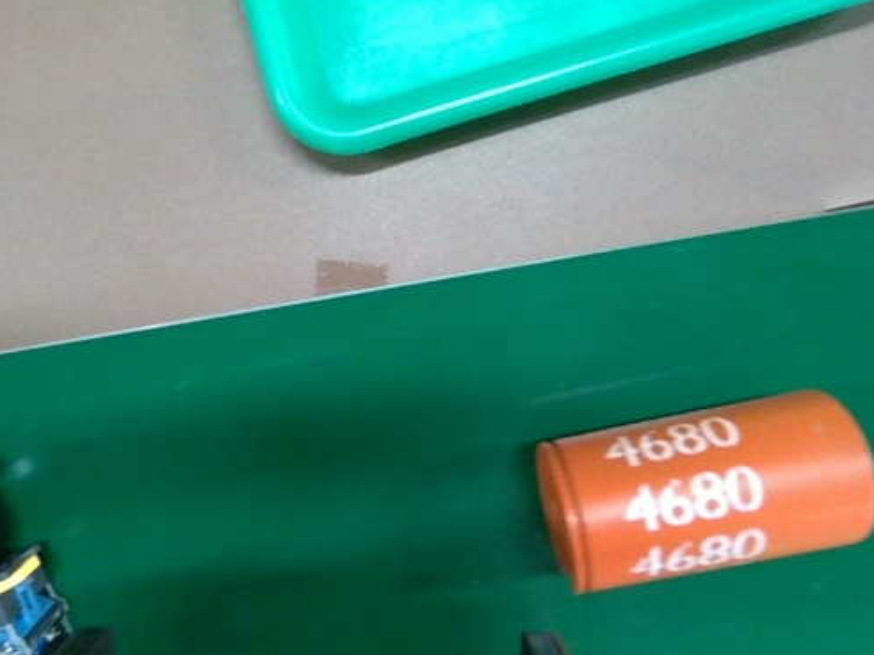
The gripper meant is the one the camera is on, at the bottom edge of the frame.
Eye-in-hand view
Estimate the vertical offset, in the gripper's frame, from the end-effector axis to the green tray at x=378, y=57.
17.9 cm up.
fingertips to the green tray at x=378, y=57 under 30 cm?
Yes.
